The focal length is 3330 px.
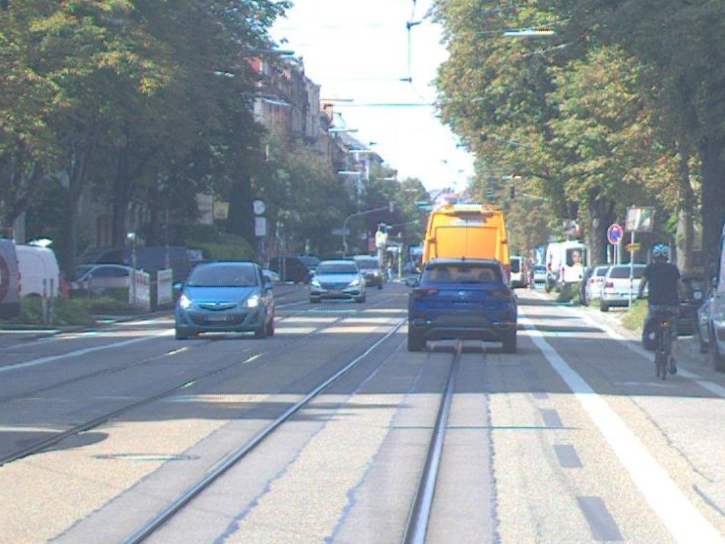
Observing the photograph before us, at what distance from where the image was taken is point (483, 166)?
72.1m

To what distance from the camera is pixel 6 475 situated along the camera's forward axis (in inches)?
858

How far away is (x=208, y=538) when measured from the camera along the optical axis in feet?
56.7

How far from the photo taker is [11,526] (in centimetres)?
1772

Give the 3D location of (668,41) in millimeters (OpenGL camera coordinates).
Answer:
(5737, 4306, -62452)

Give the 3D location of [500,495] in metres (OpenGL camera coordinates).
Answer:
(0.83, -1.34, -20.14)

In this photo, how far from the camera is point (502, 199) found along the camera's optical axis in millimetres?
72332

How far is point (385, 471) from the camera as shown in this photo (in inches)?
880

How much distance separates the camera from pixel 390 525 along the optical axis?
59.2 feet

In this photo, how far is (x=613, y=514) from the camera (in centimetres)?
1884

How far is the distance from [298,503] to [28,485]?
2.05m

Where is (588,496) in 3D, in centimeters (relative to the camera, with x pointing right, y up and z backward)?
(136, -135, -2010)

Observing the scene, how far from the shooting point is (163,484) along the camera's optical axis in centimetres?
2110
